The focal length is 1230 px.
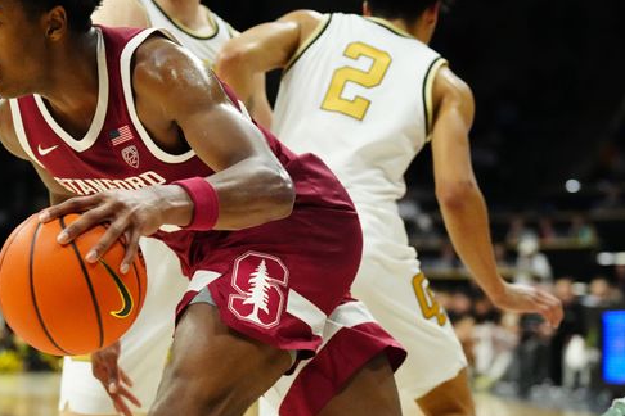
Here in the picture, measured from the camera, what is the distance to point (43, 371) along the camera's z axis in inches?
636

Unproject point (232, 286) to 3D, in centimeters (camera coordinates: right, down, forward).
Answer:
(-18, 18, 274)

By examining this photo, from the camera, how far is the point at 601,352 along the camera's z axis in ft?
34.4

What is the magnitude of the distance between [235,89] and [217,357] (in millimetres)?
1359

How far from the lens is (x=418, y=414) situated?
9.84 metres

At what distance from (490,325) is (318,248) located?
36.5 feet

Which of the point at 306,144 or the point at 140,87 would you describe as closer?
the point at 140,87

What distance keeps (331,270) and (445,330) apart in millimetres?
978

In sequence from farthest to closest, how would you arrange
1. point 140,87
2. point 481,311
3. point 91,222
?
point 481,311
point 140,87
point 91,222

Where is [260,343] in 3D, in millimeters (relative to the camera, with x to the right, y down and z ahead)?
(-116, 301, 2721)

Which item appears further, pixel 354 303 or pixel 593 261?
pixel 593 261

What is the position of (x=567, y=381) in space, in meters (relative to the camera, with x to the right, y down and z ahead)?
(2.53, 1.73, 12.31)

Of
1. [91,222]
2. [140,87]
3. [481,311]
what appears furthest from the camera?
[481,311]

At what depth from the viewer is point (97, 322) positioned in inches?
106

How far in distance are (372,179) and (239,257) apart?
1.12m

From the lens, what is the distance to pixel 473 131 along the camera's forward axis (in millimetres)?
21882

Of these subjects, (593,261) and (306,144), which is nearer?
(306,144)

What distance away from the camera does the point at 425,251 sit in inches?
675

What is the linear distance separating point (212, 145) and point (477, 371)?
11.5 metres

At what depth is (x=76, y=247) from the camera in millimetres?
2590

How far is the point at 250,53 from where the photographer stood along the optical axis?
3.80m

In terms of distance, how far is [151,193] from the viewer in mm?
2385

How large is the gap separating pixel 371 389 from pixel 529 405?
8.75 metres
